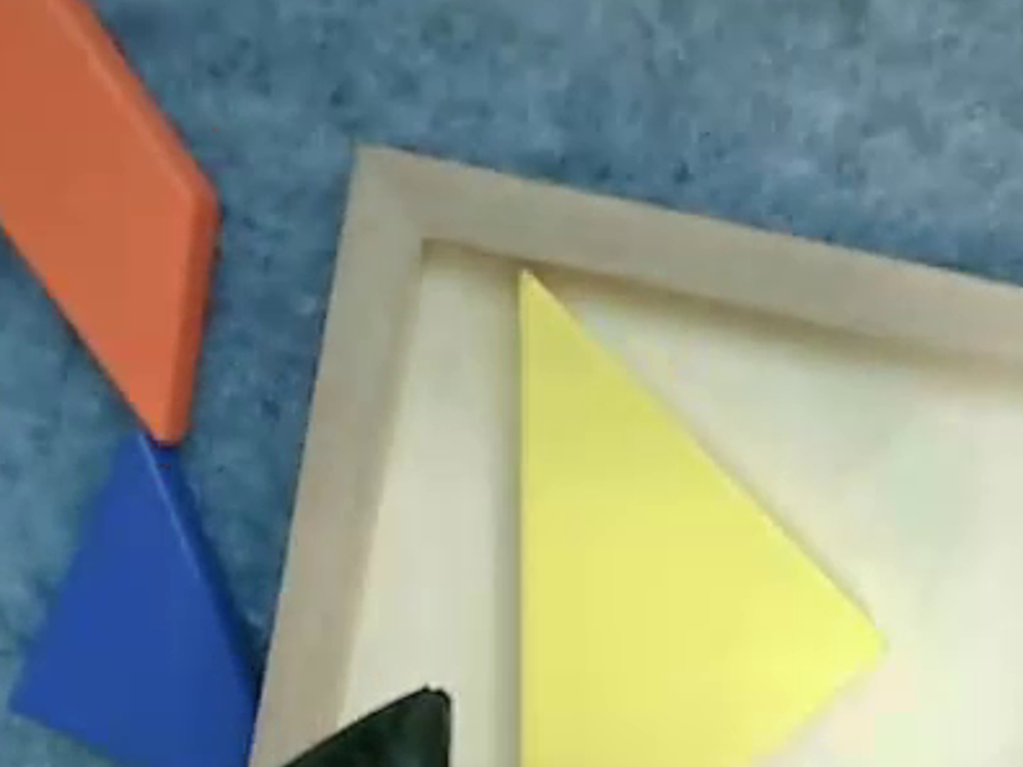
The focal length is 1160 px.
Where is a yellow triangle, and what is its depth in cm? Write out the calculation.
Position in the image: (659, 612)
Edge pixels: (520, 611), (864, 610)
Span in pixels = √((864 - 520)² + (611 - 610)²) = 344 px
True span ≈ 4.6 cm
Distance = focal length × true span / span in pixels = 1160 × 4.6 / 344 = 15.5 cm
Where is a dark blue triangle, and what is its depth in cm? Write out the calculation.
Position in the image: (143, 636)
Edge pixels: (68, 571), (253, 652)
Span in pixels = √((253 - 68)² + (652 - 571)²) = 202 px
True span ≈ 2.8 cm
Distance = focal length × true span / span in pixels = 1160 × 2.8 / 202 = 16.1 cm
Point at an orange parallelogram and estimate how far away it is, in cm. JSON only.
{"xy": [76, 180], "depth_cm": 15.1}
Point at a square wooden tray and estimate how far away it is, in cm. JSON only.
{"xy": [379, 439], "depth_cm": 15.9}
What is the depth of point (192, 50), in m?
0.154
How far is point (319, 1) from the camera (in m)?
0.151
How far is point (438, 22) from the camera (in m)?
0.150
